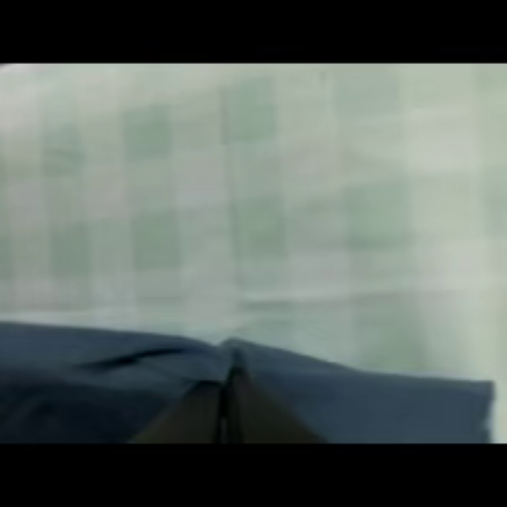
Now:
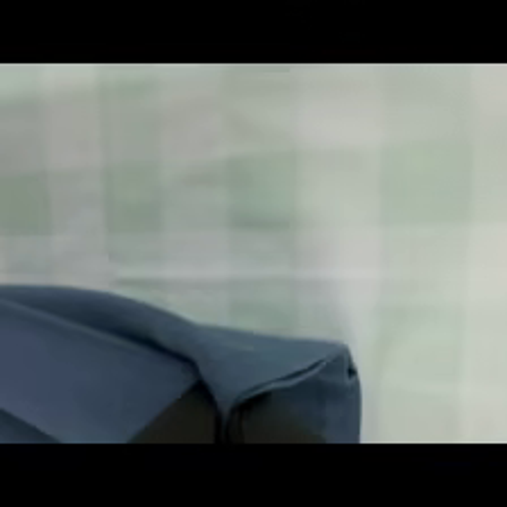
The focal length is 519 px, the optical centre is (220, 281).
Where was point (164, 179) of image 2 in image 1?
[289, 202]
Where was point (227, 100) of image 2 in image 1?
[348, 133]
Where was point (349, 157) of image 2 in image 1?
[462, 173]
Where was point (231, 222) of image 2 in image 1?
[353, 235]
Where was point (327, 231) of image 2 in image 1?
[443, 238]
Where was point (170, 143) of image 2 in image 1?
[296, 171]
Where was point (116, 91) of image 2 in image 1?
[246, 131]
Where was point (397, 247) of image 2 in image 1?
out of view
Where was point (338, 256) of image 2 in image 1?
[455, 259]
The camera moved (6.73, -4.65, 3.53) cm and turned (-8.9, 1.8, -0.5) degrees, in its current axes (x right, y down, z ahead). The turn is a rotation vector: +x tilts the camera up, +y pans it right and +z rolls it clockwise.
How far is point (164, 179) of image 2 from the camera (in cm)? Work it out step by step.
In image 1: (289, 202)
Lens distortion: small
With the camera's turn undone = (289, 202) rotated by (8.9, -1.8, 0.5) degrees = (276, 118)
Parallax in x = 276 - 164 = 112 px
Pixels from centre = 276 - 220 = 56 px
Depth = (focal length * move right - pixels from centre * move ahead) / parallax = (519 * 6.73 - 56 * 3.53) / 112 = (3492.87 - 197.68) / 112 = 3295.19 / 112 = 29.4 cm
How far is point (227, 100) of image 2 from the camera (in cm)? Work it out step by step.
In image 1: (348, 133)
Lens distortion: small
With the camera's turn undone = (348, 133) rotated by (8.9, -1.8, 0.5) degrees = (340, 44)
Parallax in x = 340 - 227 = 113 px
Pixels from centre = 340 - 220 = 120 px
Depth = (focal length * move right - pixels from centre * move ahead) / parallax = (519 * 6.73 - 120 * 3.53) / 113 = (3492.87 - 423.6) / 113 = 3069.27 / 113 = 27.2 cm
